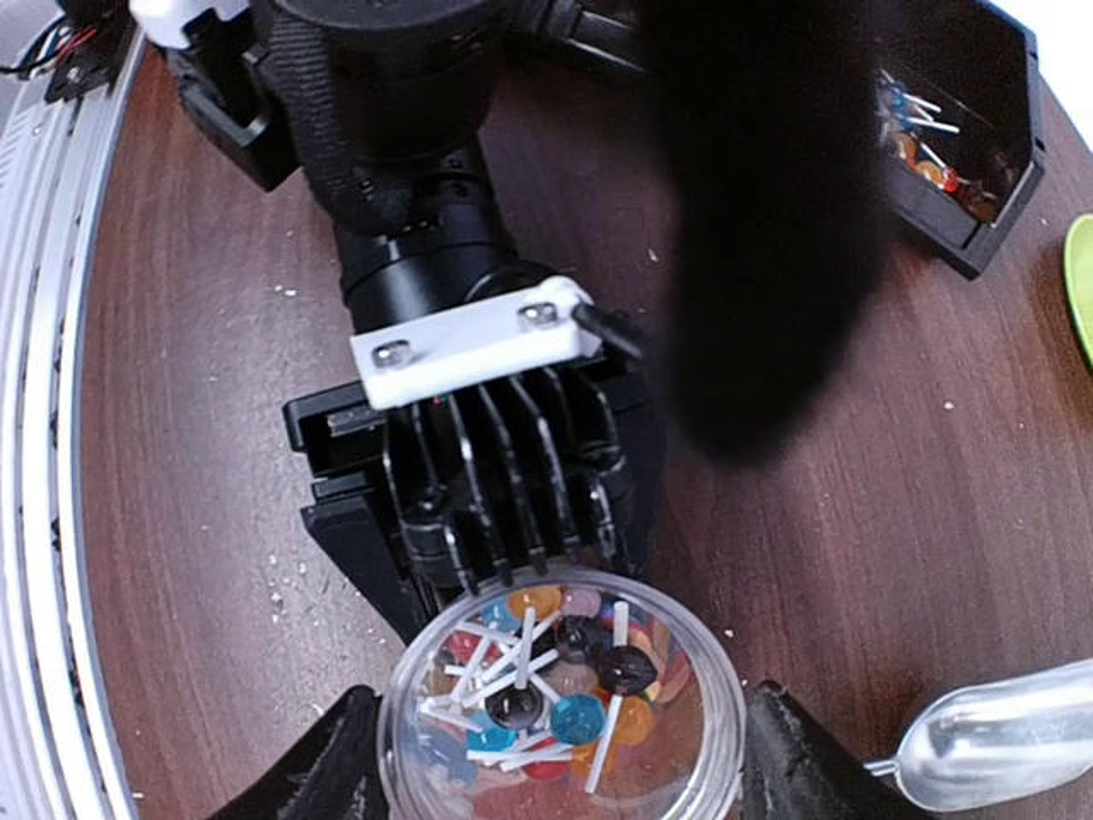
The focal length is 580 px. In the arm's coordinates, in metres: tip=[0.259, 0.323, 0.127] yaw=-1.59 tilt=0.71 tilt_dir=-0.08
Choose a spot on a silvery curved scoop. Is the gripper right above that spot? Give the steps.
Silvery curved scoop: at (987, 743)
Where the gripper would land: (556, 682)
Offset right in the picture ≈ 0.182 m
Offset up in the picture ≈ -0.065 m
Picture right, in the arm's axes = (cos(yaw), sin(yaw)) = (cos(-1.59), sin(-1.59)) = (-0.019, -1.000)
Picture up, in the arm's axes = (-sin(yaw), cos(yaw)) = (1.000, -0.019)
Move = offset right · picture right + offset up · picture up = 0.182 · (-0.019, -1.000) + (-0.065) · (1.000, -0.019) = (-0.068, -0.181) m
Target = tip + move = (0.259, 0.323) + (-0.068, -0.181) = (0.191, 0.142) m
Distance to move = √((-0.068)² + (-0.181)²) = 0.193 m
Lined up (within 0.02 m)? 0.193 ≥ 0.02, so no
